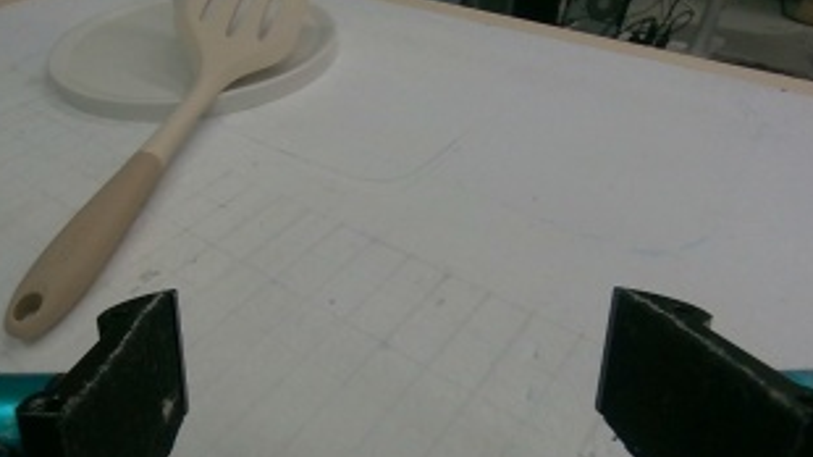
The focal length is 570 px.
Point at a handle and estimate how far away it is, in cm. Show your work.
Position in the image: (61, 277)
Endpoints: (64, 229), (103, 261)
Apparent span = √((103 − 64)² + (261 − 229)²) = 50 px
True span ≈ 2.2 cm
Depth = focal length × true span / apparent span = 570 × 2.2 / 50 = 25.1 cm
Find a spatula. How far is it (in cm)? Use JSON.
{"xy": [237, 22], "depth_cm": 35.9}
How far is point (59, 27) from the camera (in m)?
0.477
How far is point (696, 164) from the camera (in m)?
0.294
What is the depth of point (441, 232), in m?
0.264
